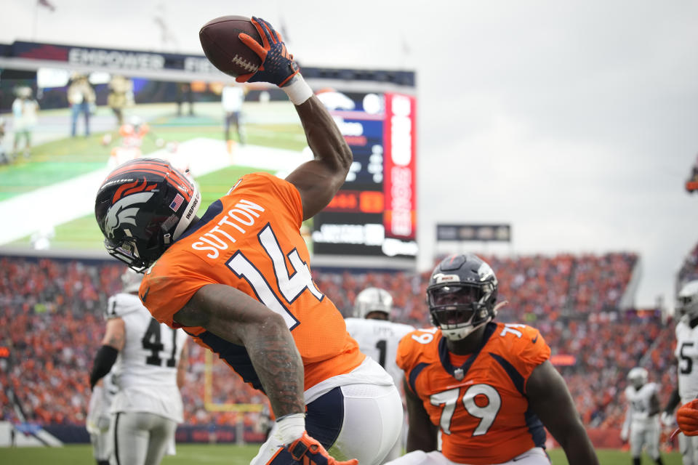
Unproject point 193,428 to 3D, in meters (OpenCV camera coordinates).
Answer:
(-4.61, 5.79, 21.33)

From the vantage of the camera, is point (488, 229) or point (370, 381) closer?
point (370, 381)

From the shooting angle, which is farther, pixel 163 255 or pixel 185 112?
pixel 185 112

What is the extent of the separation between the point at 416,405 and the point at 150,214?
2090 millimetres

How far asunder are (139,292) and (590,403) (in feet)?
72.1

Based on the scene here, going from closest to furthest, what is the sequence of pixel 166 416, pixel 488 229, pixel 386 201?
pixel 166 416, pixel 386 201, pixel 488 229

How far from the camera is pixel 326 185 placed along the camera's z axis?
279cm

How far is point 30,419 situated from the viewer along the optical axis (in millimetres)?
21109

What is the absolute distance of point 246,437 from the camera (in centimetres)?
2166

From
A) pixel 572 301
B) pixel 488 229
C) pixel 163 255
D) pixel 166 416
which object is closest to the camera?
pixel 163 255

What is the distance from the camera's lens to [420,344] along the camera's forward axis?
12.6 ft

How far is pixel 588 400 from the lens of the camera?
72.4ft

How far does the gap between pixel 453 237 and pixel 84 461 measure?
24.2 metres

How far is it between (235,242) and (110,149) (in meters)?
21.2

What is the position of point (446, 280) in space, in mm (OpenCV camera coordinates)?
(498, 242, 3672)

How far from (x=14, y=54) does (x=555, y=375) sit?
22549 millimetres

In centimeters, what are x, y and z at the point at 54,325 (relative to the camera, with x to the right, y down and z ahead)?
(-986, 313, 2417)

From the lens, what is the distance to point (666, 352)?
76.4 feet

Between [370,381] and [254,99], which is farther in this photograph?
[254,99]

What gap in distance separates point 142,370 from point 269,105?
18040 mm

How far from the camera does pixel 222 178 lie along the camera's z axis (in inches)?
862

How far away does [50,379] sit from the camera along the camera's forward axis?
22.5 metres

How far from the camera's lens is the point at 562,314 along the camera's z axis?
86.0 ft
